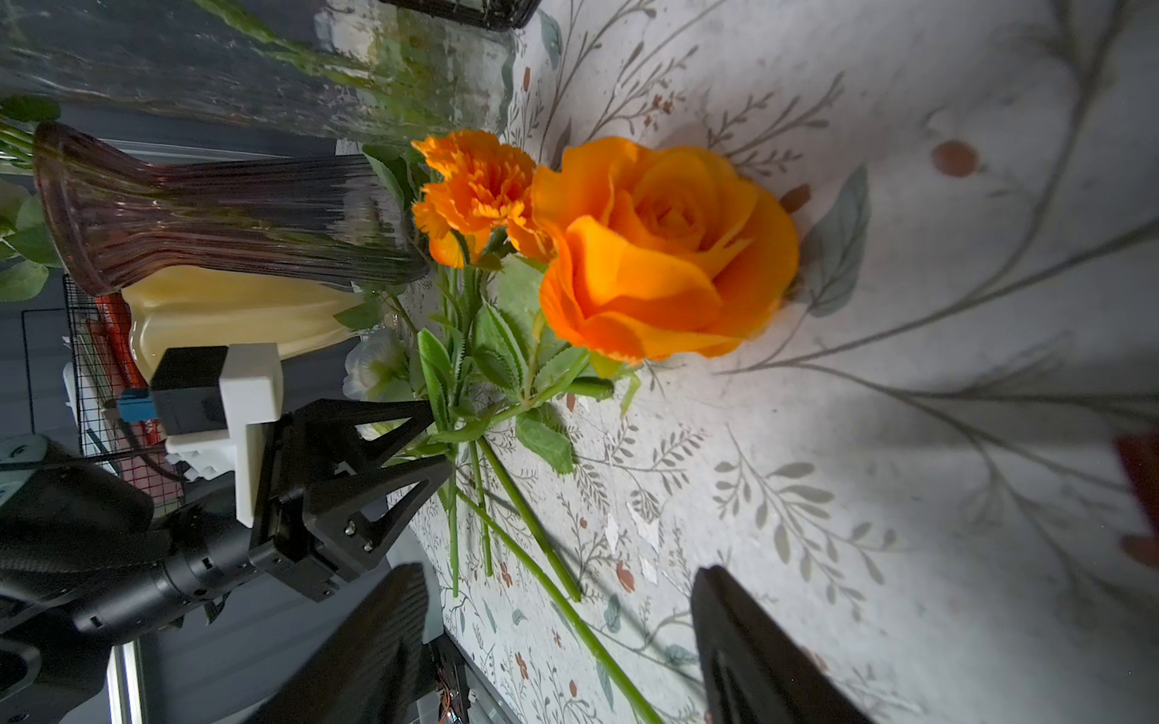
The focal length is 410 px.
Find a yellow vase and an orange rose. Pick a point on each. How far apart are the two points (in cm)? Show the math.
Yellow vase: at (195, 308), depth ≈ 38.5 cm
Orange rose: at (673, 267), depth ≈ 9.1 cm
Offset across the image ≈ 37.4 cm
Depth offset = 38.5 - 9.1 = 29.4 cm
Straight-line distance = sqrt(offset across the image^2 + depth offset^2) = sqrt(37.4^2 + 29.4^2) = 47.6 cm
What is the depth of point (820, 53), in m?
0.099
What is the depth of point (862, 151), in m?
0.095
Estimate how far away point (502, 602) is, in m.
0.327
